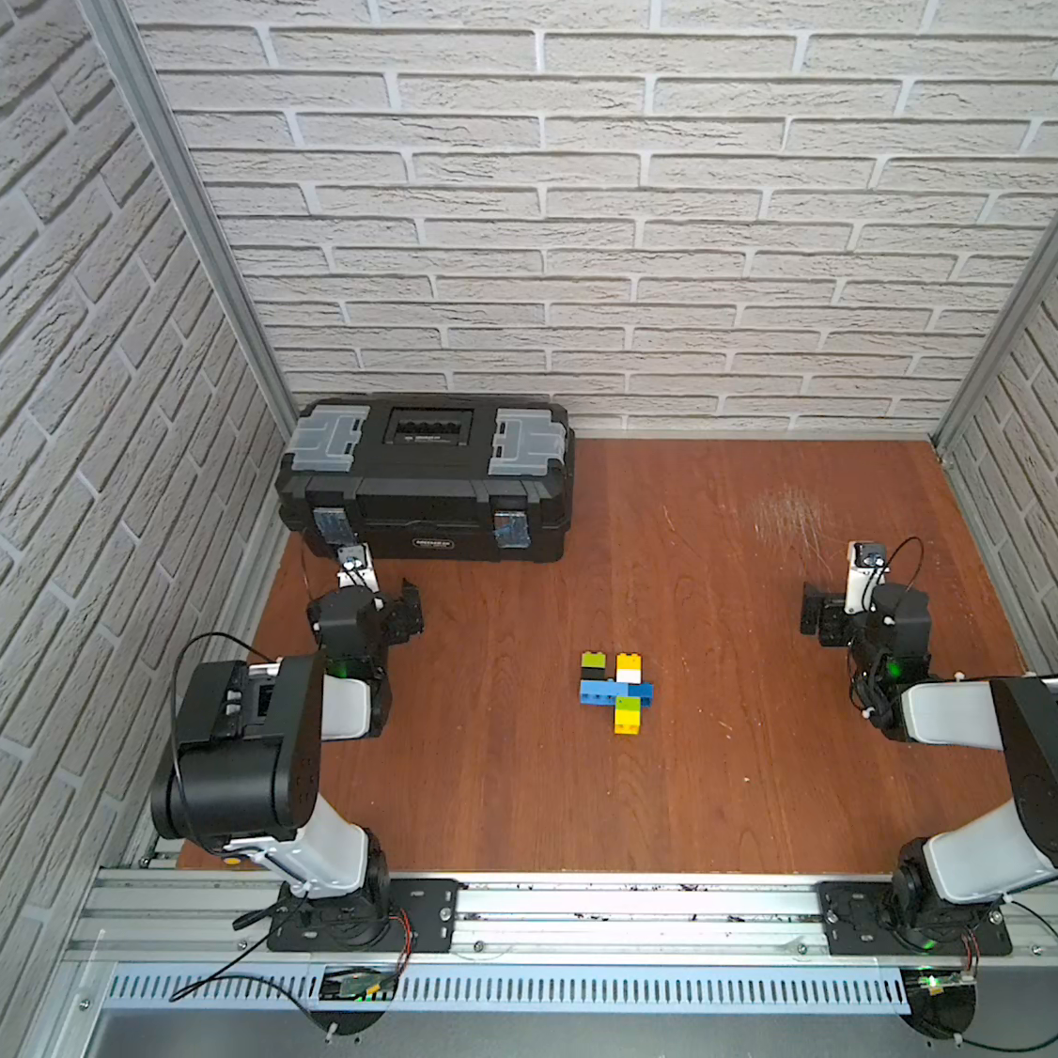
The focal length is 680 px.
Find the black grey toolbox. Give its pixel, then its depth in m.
(362, 477), 0.921 m
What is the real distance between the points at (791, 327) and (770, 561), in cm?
37.9
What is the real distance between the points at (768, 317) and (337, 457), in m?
0.694
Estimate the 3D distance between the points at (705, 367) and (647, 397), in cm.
11.5
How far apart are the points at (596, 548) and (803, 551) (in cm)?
32.8
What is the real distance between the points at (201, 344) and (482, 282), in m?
0.412
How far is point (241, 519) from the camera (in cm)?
109.8
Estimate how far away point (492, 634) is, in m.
0.981
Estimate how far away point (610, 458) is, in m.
1.207
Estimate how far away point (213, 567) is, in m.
1.020
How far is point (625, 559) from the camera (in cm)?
106.4
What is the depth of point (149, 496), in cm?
85.4
